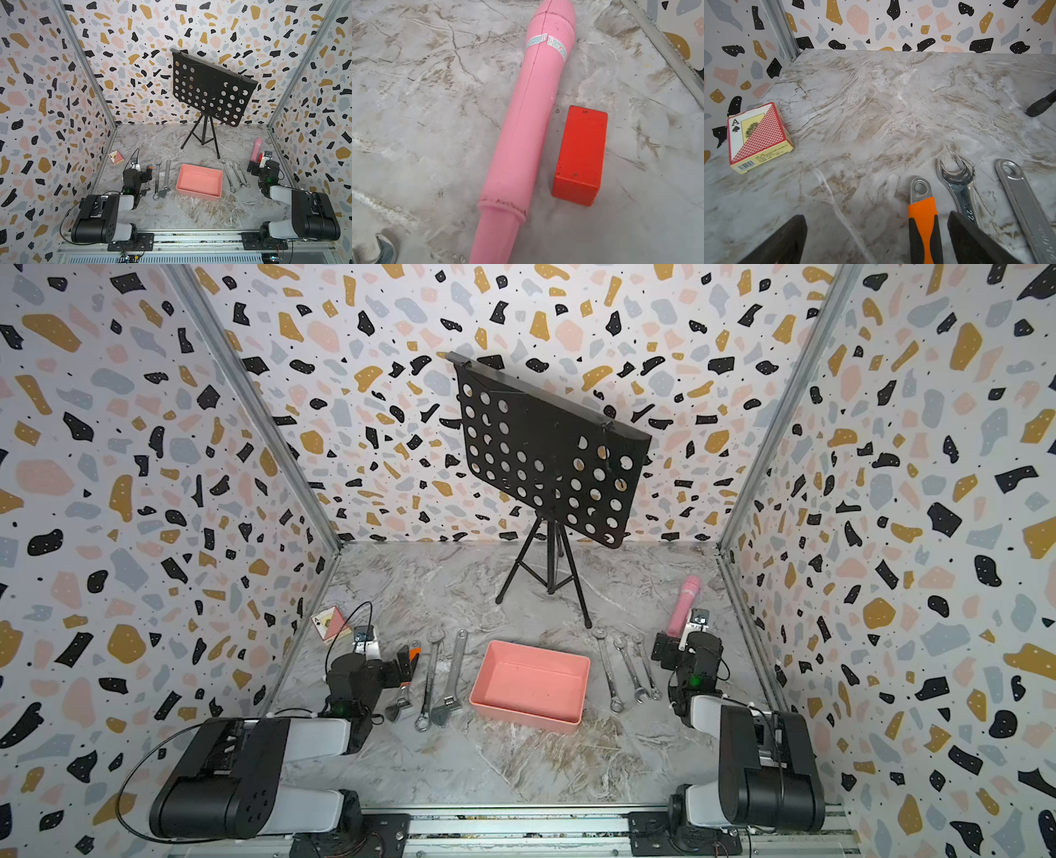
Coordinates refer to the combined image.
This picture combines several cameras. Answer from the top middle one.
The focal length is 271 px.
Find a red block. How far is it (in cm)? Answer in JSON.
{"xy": [580, 155], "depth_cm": 17.6}
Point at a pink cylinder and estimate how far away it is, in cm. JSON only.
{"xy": [528, 139], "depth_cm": 17.9}
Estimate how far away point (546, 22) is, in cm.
23.4
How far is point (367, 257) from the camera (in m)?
0.17
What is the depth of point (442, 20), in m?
0.31
